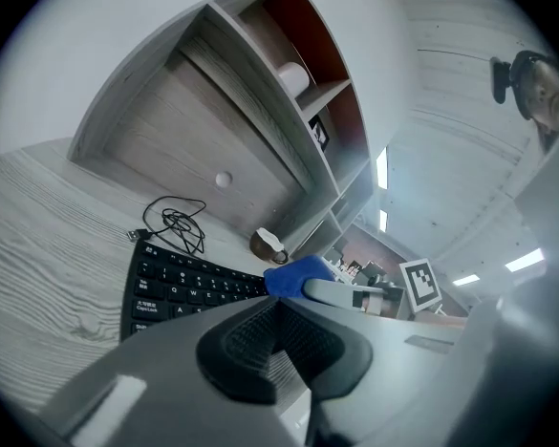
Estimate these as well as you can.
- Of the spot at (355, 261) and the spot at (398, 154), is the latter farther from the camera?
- No
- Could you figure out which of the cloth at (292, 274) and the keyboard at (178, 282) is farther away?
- The cloth
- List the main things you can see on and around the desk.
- There is a black keyboard, a coiled black cable, a blue cloth, wooden shelving, a small brown and white object, and a white panel with a black-and-white square marker.
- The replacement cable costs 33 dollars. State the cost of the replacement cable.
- 33 dollars
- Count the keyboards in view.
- There is one keyboard.
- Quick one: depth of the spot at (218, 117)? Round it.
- 0.30 metres
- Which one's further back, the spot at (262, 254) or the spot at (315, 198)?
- The spot at (315, 198)
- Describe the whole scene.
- A wide-angle, tilted view shows a pale wood-grain desk with a shelf unit rising at the back and items lying on the desktop. Dark gripper fingers are in the foreground, and a white ceiling with bright lights is visible to the right. A person's head is partly visible in the upper right corner.
